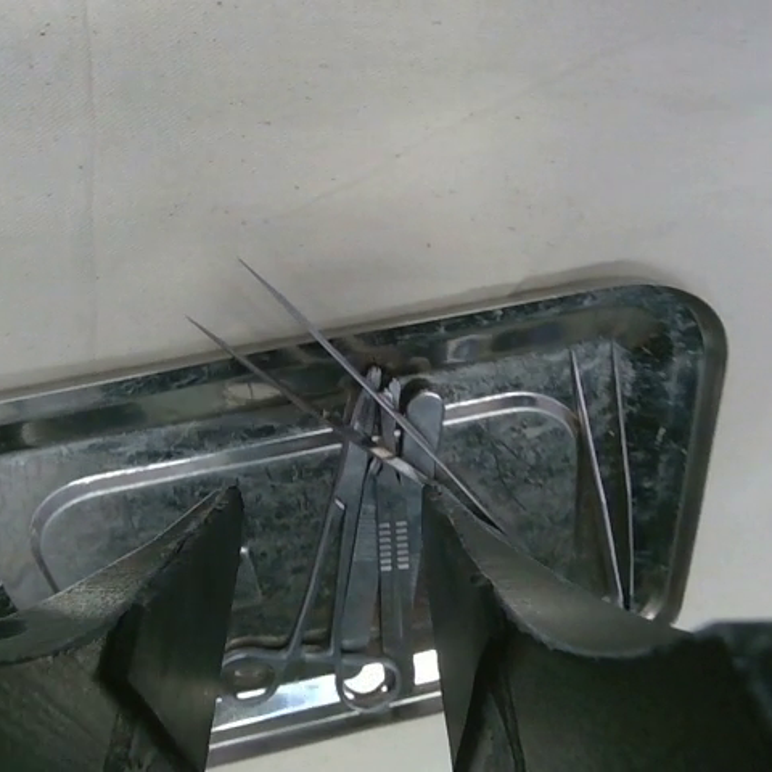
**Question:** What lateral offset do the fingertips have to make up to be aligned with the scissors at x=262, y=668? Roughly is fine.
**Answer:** Roughly 3 centimetres left for the scissors at x=262, y=668.

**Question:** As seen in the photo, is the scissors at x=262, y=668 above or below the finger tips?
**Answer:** The scissors at x=262, y=668 appears below the finger tips in the photo.

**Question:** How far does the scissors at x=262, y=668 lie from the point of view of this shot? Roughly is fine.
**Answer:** It's about 22 centimetres away.

